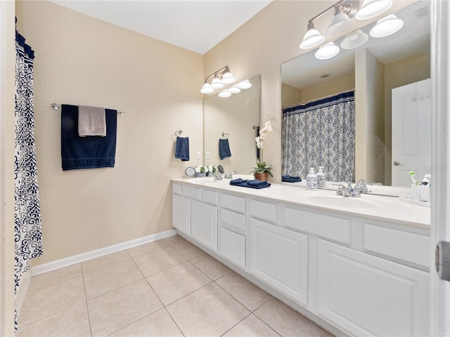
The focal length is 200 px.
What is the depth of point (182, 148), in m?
2.781
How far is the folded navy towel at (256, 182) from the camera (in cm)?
185.8
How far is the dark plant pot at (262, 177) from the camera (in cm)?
207.4
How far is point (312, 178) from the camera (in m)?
1.737
